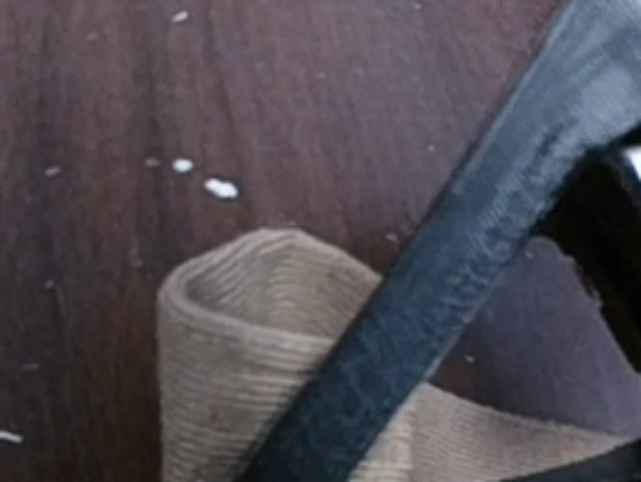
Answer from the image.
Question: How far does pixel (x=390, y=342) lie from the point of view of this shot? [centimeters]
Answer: roughly 8.2 cm

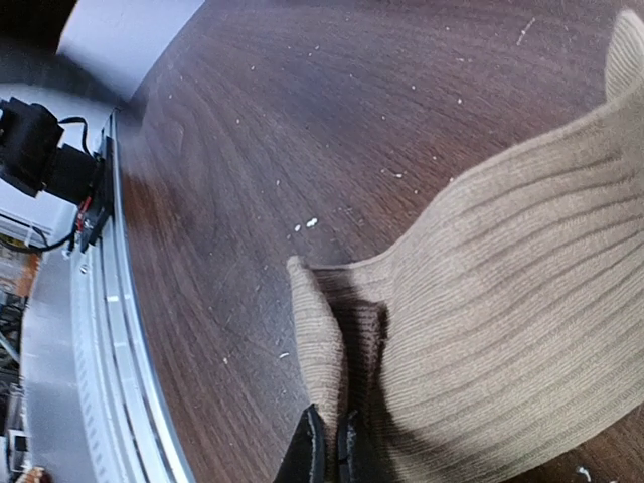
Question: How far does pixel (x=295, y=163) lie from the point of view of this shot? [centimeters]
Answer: roughly 14.9 cm

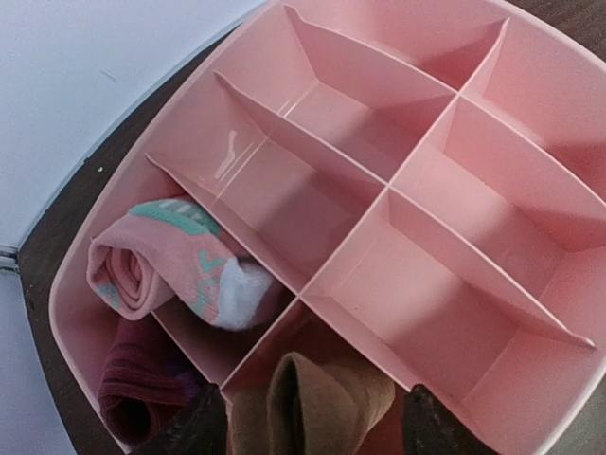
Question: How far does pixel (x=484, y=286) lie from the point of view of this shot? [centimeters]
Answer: roughly 15.0 cm

